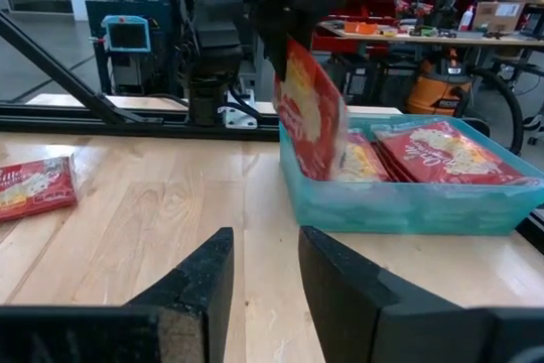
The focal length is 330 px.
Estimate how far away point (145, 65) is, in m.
2.495
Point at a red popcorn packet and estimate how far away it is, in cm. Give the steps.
Position in the image: (308, 102)
Endpoints: (287, 52), (335, 165)
Size in pixels = √((335 − 287)² + (165 − 52)²) = 123 px
Physical size ≈ 12.6 cm
Distance from the camera = focal length × physical size / size in pixels = 330 × 12.6 / 123 = 33.8 cm
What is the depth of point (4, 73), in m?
3.266
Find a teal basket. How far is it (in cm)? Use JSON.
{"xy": [418, 208], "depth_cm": 31.8}
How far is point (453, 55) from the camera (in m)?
2.569
